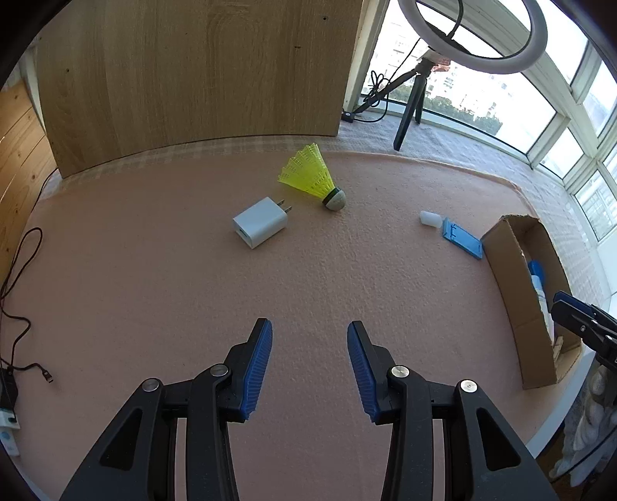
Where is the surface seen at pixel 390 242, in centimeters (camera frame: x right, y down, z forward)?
(9.6, -2.4, 27.1)

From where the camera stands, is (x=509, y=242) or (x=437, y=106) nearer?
(x=509, y=242)

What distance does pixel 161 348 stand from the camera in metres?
0.18

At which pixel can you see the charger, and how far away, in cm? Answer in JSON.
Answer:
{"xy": [260, 222], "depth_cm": 22.9}

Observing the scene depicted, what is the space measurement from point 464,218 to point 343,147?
9.01 inches

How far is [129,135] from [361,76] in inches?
16.75

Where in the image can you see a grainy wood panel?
(201, 66)

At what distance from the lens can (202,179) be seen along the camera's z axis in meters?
0.28

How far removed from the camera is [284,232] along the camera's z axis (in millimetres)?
256

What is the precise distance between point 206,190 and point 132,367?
222 mm

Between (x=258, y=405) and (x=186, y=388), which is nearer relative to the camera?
(x=186, y=388)

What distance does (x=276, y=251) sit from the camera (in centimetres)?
24.3

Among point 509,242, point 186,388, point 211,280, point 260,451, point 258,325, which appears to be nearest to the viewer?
point 186,388

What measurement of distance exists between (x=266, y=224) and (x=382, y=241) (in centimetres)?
13.5

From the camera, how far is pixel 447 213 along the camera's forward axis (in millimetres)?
318

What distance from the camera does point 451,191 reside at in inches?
13.73

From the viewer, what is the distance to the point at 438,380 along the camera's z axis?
7.87 inches

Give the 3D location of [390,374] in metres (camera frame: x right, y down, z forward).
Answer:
(0.029, 0.040, 0.075)

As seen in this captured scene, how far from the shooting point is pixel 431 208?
31.5cm

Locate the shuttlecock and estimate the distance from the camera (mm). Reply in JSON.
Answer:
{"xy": [311, 175], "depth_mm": 254}
